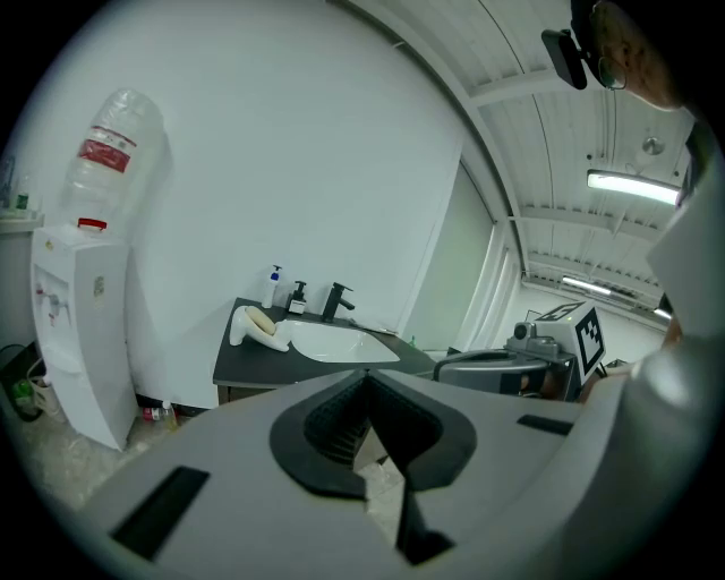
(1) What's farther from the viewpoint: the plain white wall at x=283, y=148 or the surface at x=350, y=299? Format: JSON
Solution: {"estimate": "surface at x=350, y=299"}
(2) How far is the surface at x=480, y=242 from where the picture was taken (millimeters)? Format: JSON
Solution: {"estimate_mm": 2114}
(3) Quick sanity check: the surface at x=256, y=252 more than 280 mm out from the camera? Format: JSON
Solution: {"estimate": true}
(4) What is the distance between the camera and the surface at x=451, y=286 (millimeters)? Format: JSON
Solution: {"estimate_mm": 1808}
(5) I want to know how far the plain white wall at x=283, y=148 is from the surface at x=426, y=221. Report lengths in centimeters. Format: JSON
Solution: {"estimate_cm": 94.5}
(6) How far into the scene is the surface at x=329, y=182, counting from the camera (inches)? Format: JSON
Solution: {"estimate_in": 27.5}
